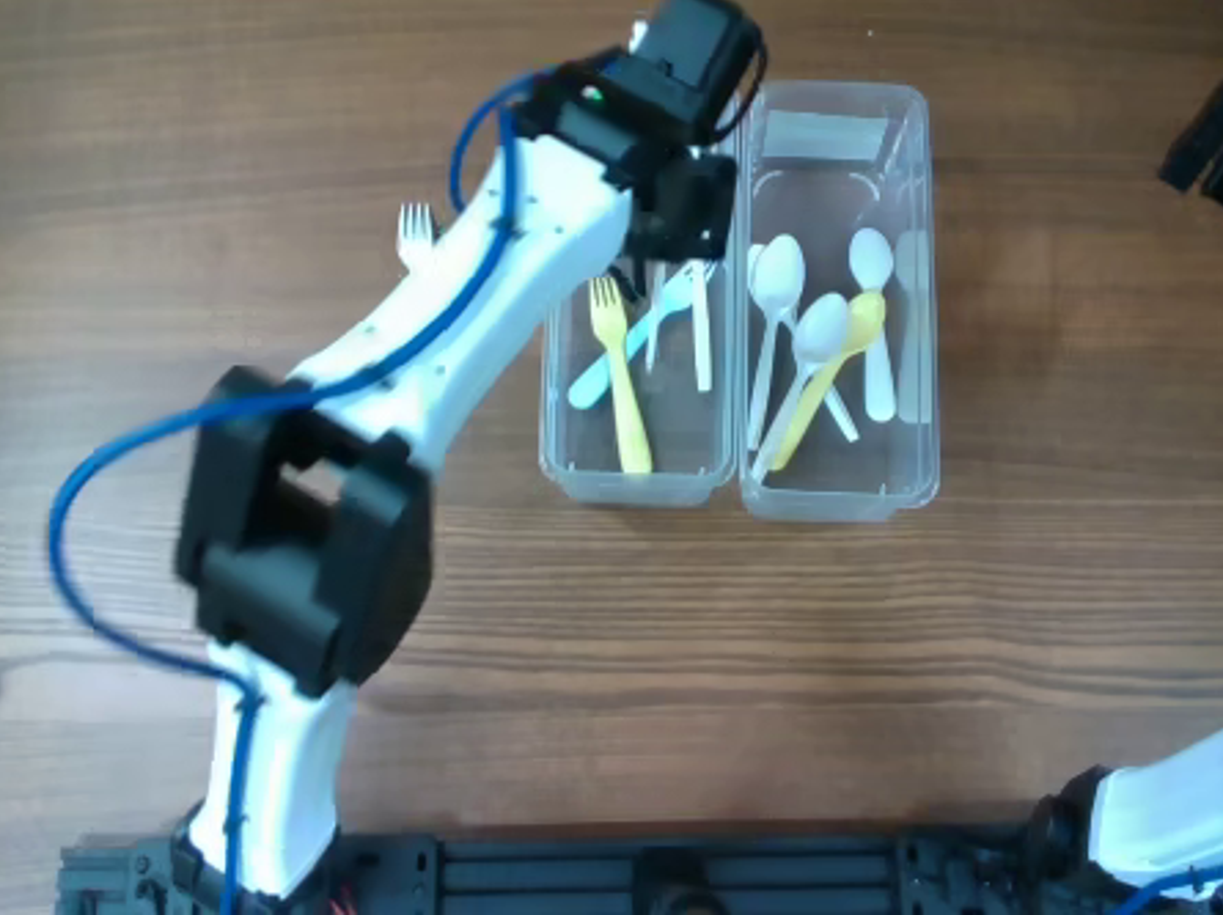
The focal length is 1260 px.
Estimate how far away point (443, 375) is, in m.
0.50
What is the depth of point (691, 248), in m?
0.76
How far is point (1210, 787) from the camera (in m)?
0.57
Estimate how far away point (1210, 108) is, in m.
0.73
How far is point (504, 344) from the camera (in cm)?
54.0
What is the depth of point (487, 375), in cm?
54.2
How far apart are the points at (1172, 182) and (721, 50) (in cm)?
29.7
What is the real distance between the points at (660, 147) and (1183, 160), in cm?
35.6
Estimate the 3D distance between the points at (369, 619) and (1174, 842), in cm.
40.1
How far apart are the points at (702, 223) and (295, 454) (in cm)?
32.8
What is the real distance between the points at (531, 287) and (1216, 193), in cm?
42.9
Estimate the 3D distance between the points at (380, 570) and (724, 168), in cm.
38.2
